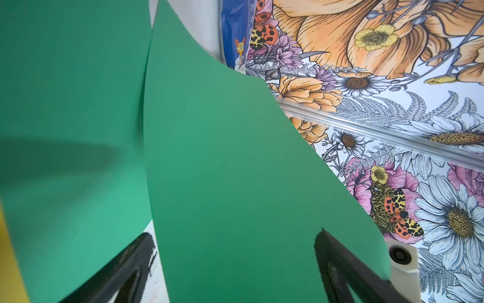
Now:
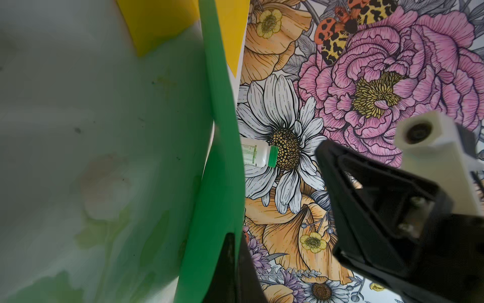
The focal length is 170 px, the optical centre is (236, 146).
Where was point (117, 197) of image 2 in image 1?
out of view
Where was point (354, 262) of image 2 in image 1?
moved
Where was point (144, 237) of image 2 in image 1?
out of view
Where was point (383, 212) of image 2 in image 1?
out of view
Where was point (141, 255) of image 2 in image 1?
out of view
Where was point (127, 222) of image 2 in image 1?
out of view
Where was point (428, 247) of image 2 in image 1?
out of view
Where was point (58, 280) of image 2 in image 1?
out of view
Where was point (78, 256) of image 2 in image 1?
out of view
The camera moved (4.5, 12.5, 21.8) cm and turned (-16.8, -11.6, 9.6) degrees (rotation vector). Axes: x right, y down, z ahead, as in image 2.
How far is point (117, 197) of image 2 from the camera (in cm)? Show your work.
Match in image 1: out of view, so can't triangulate
Depth by eye ~ 11.8 cm
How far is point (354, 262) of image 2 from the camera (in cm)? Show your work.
Match in image 1: it moved, so can't triangulate
Depth by eye ~ 13.8 cm
